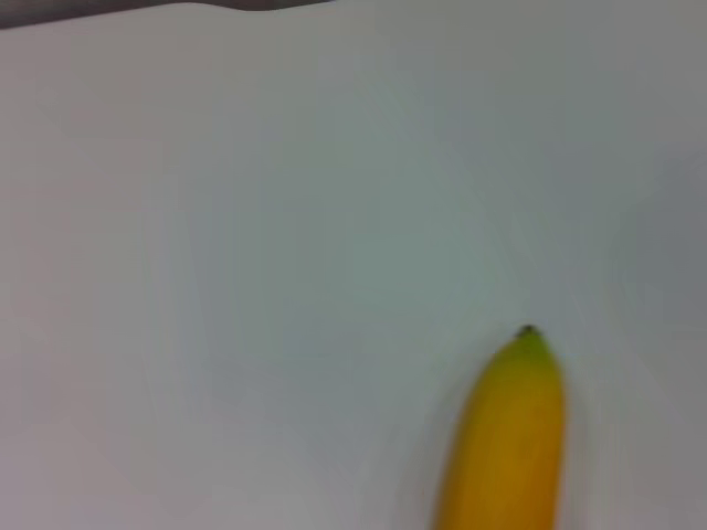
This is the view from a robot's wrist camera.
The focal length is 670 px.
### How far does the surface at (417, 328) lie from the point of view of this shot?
Roughly 0.310 m.

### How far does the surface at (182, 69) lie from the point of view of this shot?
Roughly 0.401 m.

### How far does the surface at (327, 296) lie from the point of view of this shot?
Roughly 0.319 m.

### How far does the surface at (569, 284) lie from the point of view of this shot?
Roughly 0.319 m.

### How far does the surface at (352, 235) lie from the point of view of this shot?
Roughly 0.334 m.

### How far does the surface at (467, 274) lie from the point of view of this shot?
Roughly 0.322 m.

